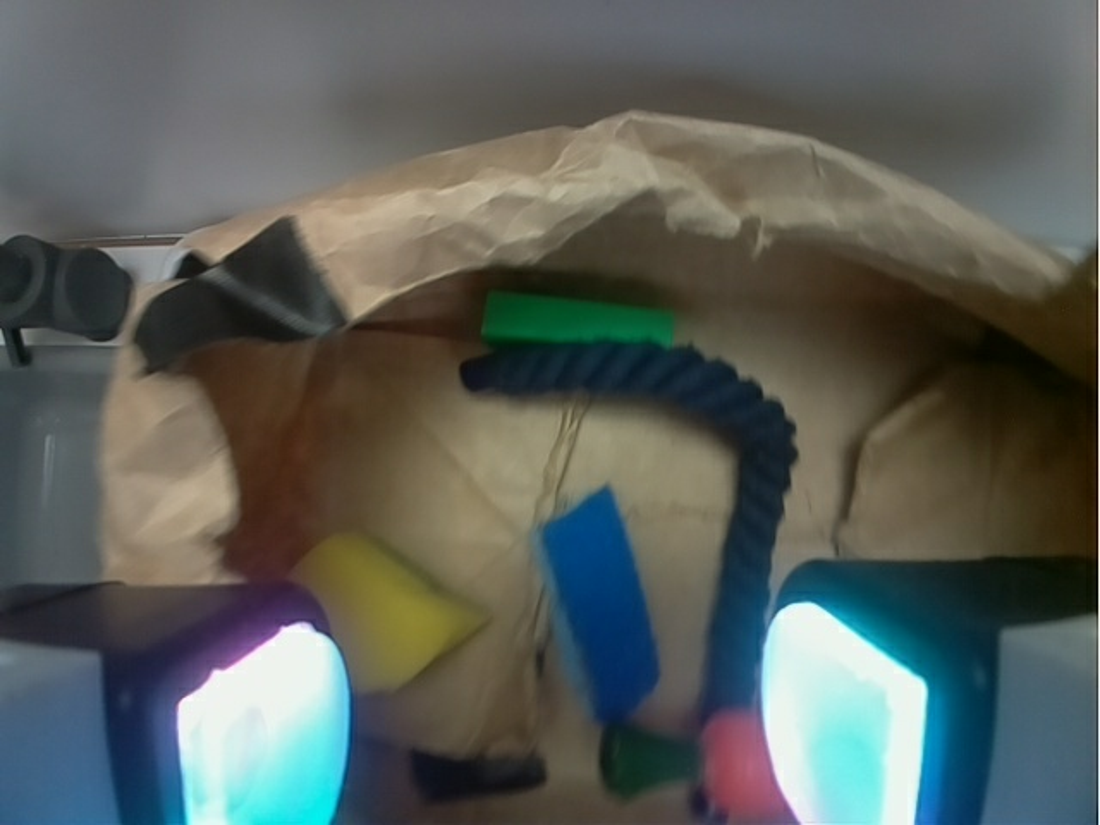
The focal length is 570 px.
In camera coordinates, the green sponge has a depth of 18.1 cm.
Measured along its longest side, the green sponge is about 6.0 cm.
